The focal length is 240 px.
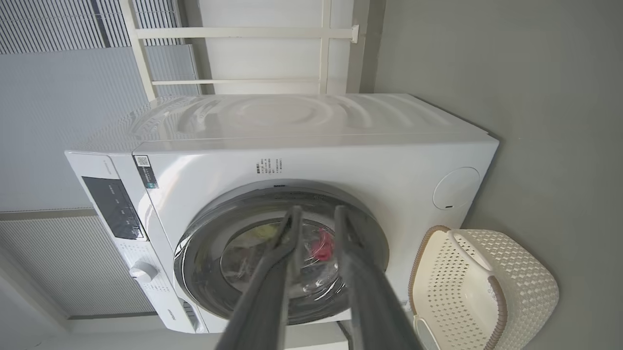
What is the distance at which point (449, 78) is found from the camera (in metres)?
0.595

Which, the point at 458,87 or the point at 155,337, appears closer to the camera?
the point at 458,87

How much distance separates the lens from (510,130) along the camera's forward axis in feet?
1.436

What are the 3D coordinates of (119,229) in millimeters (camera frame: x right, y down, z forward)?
(-372, 111, 453)

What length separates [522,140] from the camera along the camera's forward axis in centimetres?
41.8

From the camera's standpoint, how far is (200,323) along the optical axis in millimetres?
606

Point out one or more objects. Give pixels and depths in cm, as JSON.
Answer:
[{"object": "clothes", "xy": [321, 248], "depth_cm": 62.7}, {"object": "basket", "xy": [530, 271], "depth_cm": 36.3}]

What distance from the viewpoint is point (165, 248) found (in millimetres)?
478

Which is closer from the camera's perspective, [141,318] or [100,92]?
[100,92]

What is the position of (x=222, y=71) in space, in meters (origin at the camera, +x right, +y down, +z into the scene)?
(-0.376, -0.431, 1.010)

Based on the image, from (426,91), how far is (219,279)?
0.738 meters

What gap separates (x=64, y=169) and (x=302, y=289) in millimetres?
1289

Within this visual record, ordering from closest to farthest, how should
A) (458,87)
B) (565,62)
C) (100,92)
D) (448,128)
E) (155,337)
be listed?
(565,62) → (448,128) → (458,87) → (100,92) → (155,337)

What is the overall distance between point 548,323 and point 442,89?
53.6 cm

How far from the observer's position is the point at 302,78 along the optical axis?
3.461 ft

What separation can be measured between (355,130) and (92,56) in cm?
108.2

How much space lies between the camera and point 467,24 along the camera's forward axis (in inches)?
20.82

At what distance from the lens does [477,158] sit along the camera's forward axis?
17.49 inches
